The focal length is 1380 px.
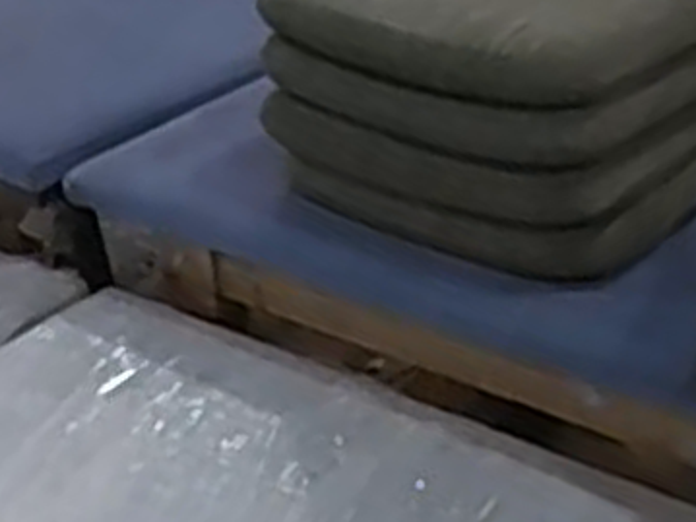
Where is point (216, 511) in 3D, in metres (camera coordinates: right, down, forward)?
(-0.124, 0.236, 1.298)

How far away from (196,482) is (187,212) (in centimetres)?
46.1

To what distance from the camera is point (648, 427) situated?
133.8cm

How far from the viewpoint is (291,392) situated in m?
1.466

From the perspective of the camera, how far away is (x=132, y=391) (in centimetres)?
149.3

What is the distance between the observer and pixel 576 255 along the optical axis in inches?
53.06

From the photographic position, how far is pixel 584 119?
128.6 cm

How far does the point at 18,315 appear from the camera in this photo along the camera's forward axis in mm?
1647

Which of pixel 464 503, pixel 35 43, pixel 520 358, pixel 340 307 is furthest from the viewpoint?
pixel 35 43

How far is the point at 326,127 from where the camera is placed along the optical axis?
4.858 feet

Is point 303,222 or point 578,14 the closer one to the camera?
point 578,14

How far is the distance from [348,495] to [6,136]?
2.351ft

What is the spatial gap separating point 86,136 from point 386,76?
51.6 centimetres

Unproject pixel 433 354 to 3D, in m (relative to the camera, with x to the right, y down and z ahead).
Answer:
(0.093, 0.102, 1.513)

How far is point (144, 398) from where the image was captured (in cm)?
147.4

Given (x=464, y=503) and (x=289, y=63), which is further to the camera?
(x=289, y=63)

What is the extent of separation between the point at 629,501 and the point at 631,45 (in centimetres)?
42.6

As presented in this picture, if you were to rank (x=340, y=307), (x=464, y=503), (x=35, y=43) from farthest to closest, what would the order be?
(x=35, y=43)
(x=340, y=307)
(x=464, y=503)

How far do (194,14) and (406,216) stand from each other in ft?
2.804

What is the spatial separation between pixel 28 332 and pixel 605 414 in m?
0.687

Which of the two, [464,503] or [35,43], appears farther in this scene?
[35,43]

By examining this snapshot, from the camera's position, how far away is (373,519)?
4.160 ft

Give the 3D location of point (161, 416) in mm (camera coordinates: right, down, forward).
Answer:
(-196, 163, 1448)
